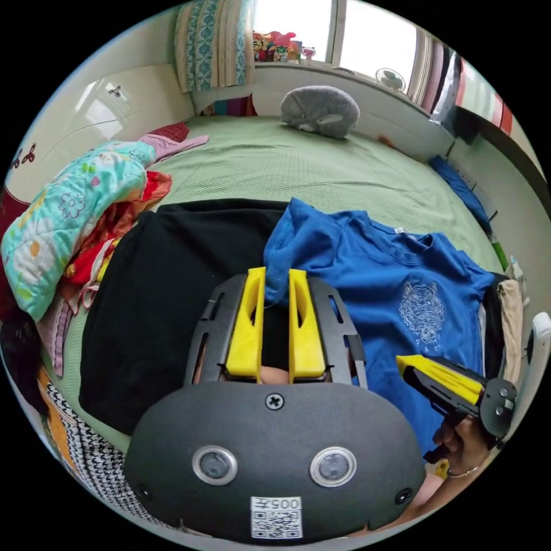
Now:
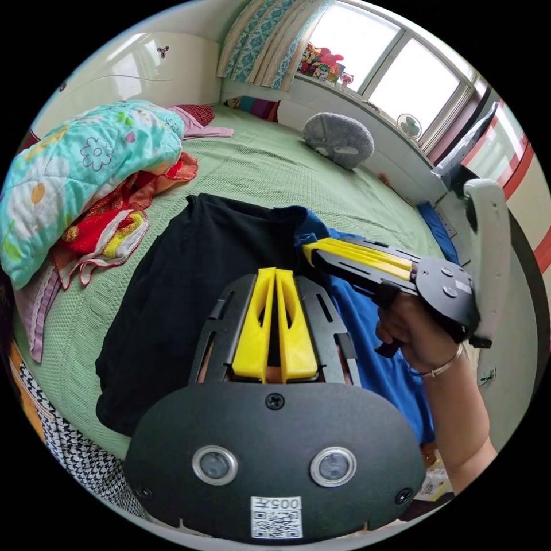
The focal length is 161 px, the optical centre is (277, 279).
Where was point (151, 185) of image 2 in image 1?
[128, 212]
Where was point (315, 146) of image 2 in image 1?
[297, 125]
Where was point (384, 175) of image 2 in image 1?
[384, 137]
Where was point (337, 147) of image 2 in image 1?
[320, 119]
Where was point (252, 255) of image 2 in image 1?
[196, 252]
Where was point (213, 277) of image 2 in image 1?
[155, 282]
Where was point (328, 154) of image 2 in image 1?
[313, 128]
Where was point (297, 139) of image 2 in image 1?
[277, 124]
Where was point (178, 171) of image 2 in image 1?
[154, 192]
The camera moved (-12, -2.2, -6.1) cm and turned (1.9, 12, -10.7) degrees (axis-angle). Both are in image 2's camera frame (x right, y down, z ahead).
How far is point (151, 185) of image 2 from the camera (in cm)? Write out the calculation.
Match in image 1: (128, 212)
Lens distortion: too large to triangulate
Depth by eye ≈ 30.2 cm
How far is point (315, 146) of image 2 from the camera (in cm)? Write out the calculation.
Match in image 1: (297, 125)
Lens distortion: too large to triangulate
Depth by eye ≈ 90.6 cm
